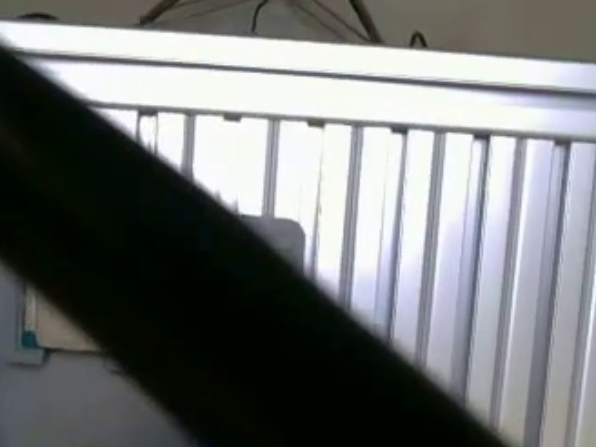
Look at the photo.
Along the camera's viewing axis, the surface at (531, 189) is 36 centimetres out.
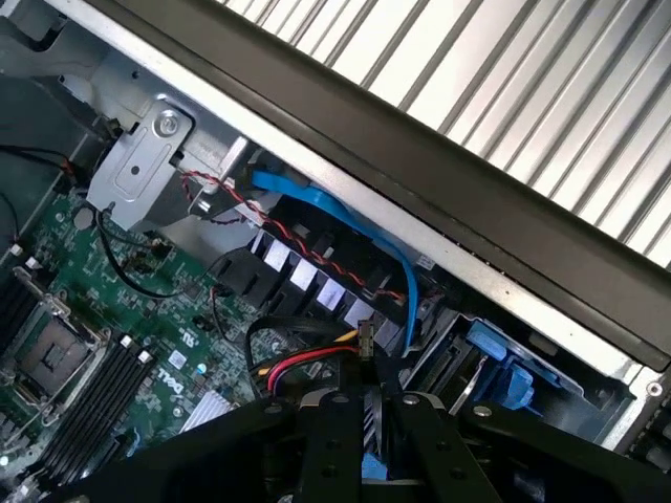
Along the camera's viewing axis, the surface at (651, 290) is 15 centimetres out.
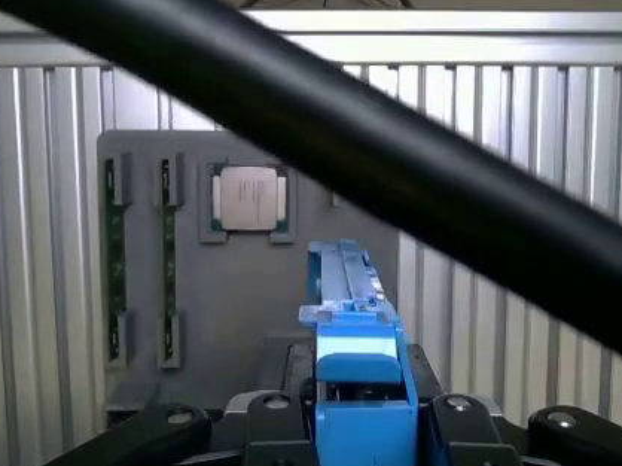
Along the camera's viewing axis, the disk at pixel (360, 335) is 13 centimetres out.
